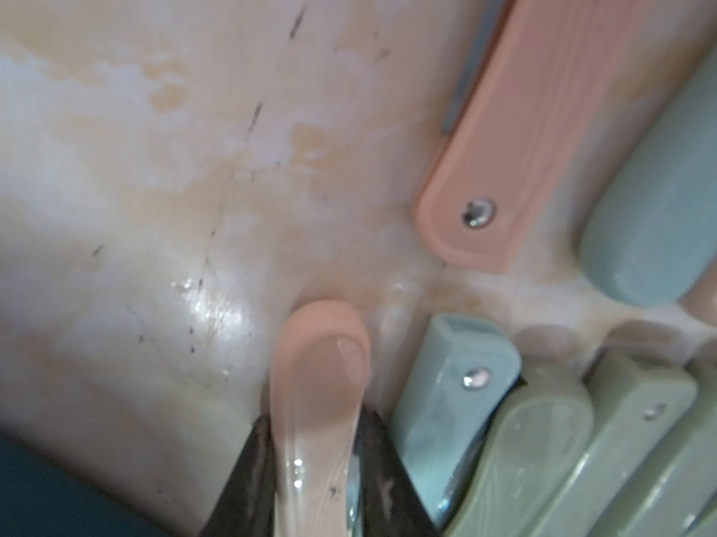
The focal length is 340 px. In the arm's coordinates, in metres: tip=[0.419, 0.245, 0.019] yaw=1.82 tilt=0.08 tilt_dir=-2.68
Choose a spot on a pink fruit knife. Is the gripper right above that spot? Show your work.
Pink fruit knife: at (320, 369)
Spot straight below the gripper: (319, 441)
Gap right in the image ≈ 0.001 m
Gap up in the image ≈ 0.028 m
Image right, in the arm's axes = (cos(yaw), sin(yaw)) = (cos(1.82), sin(1.82)) = (-0.247, 0.969)
Image up, in the arm's axes = (-sin(yaw), cos(yaw)) = (-0.969, -0.247)
Move = gap right * image right + gap up * image up = 0.001 * (-0.247, 0.969) + 0.028 * (-0.969, -0.247) = (-0.027, -0.006) m
New position = tip + move = (0.419, 0.245) + (-0.027, -0.006) = (0.392, 0.239) m
Distance to move = sqrt((-0.027)^2 + (-0.006)^2) = 0.028 m
Lined up (within 0.02 m)? 0.028 >= 0.02, so no
